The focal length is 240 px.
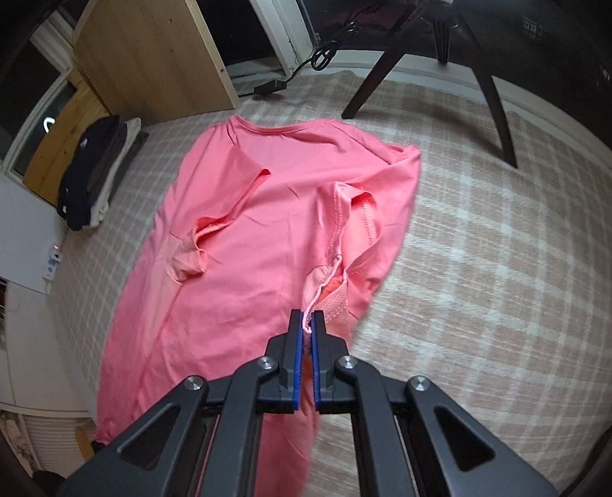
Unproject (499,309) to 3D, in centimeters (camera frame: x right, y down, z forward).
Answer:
(16.8, 4.7, 14.7)

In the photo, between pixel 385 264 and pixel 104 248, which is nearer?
pixel 385 264

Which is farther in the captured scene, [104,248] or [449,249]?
[104,248]

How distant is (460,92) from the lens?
0.219 metres

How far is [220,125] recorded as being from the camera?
299mm

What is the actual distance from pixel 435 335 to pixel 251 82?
471 mm

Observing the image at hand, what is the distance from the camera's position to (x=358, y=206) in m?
0.191

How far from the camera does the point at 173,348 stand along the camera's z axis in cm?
21.1

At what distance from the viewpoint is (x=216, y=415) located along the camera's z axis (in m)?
0.063

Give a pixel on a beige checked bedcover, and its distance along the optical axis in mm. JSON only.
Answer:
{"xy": [478, 249], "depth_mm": 171}

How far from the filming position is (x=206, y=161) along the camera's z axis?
0.277 meters

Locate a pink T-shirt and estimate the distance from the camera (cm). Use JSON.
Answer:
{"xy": [268, 214], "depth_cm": 23.2}

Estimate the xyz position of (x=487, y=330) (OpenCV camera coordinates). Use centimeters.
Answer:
(15.3, 6.3, 14.6)

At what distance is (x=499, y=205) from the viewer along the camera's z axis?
0.549 feet

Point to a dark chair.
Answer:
[440, 57]

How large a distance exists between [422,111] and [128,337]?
0.480m

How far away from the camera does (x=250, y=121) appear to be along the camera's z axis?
303mm

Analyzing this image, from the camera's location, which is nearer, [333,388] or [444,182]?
[333,388]

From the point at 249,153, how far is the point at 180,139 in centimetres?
21.0

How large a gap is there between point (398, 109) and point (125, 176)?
552 mm
